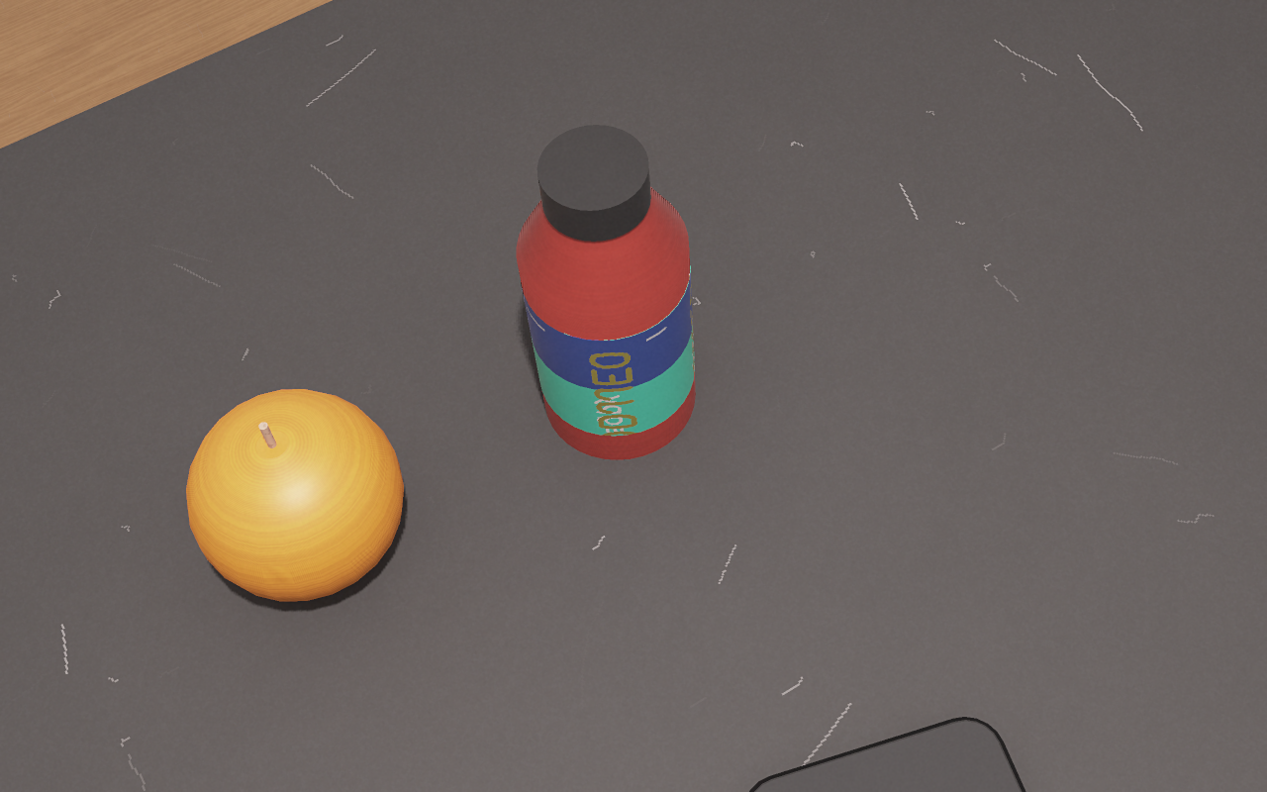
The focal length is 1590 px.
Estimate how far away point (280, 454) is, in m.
0.447
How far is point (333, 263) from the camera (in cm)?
55.7
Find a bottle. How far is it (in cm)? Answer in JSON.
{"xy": [608, 297], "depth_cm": 43.9}
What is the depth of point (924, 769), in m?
0.439
